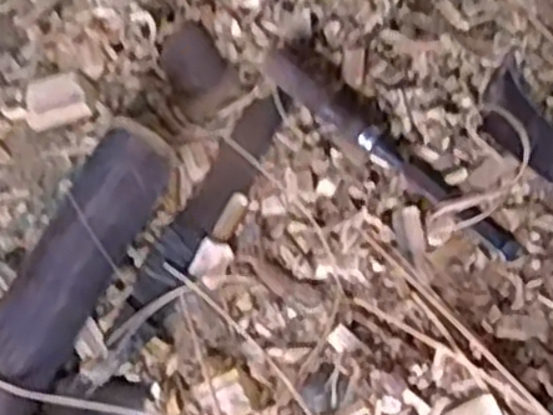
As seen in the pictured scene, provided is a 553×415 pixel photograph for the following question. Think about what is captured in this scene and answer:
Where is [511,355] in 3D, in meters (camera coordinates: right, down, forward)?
(0.166, 0.106, 0.579)

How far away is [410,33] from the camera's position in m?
0.68

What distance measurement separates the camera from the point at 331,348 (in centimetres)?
60.6

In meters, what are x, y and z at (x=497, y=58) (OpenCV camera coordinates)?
(0.177, -0.120, 0.657)

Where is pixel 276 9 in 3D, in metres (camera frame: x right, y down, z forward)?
(0.002, -0.164, 0.710)

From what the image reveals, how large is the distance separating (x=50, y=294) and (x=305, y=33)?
0.28 metres

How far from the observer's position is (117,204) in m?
0.63

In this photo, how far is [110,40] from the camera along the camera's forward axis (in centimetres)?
73.7

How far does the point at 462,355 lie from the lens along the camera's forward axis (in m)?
0.58

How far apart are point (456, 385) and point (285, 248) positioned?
163 millimetres

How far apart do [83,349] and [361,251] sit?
21.1cm

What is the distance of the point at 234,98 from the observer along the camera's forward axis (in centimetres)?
69.1

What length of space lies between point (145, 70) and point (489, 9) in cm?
28.8

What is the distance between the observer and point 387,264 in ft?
2.04

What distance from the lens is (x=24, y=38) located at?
0.76 meters

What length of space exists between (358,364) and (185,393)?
0.12 m

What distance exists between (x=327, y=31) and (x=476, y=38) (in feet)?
0.40

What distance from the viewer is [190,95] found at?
702 mm
